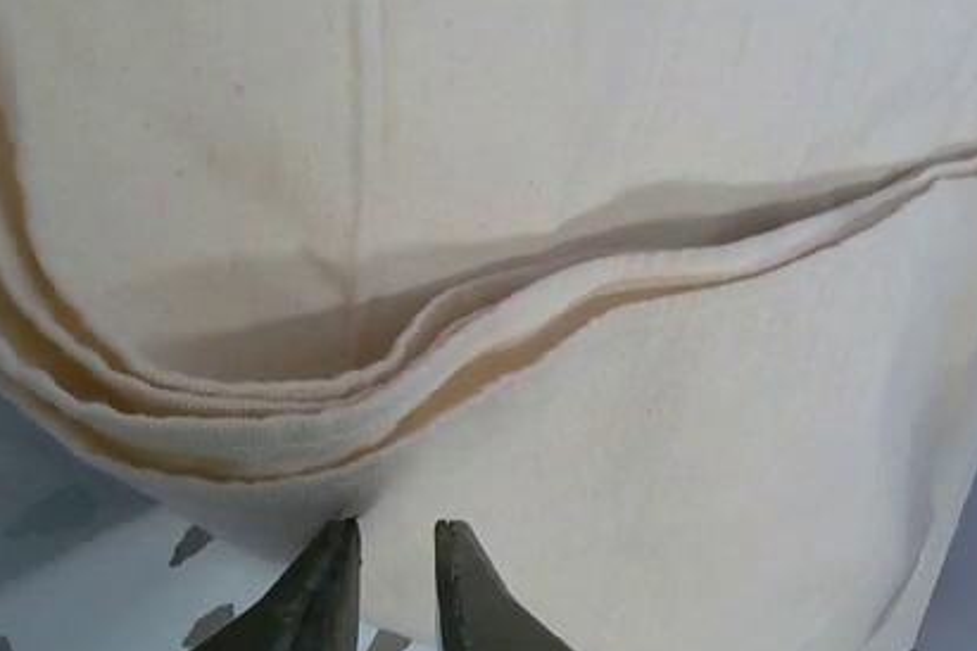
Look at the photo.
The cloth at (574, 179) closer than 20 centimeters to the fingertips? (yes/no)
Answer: yes
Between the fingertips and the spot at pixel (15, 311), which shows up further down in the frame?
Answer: the fingertips
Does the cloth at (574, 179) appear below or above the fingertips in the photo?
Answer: above
